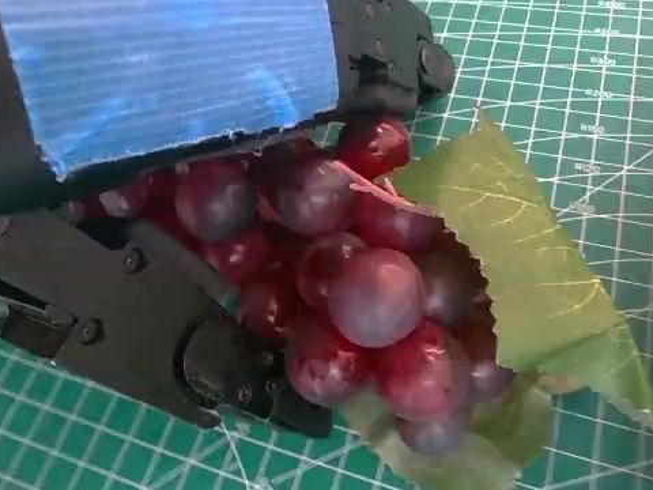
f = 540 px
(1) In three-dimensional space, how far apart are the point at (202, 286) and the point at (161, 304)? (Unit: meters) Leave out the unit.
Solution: 0.008
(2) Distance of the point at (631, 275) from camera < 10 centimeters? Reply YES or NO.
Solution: NO
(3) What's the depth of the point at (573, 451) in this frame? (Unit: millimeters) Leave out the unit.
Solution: 127
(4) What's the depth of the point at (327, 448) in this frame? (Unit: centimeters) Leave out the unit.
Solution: 13.8
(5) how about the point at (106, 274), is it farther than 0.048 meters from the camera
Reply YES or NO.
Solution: YES
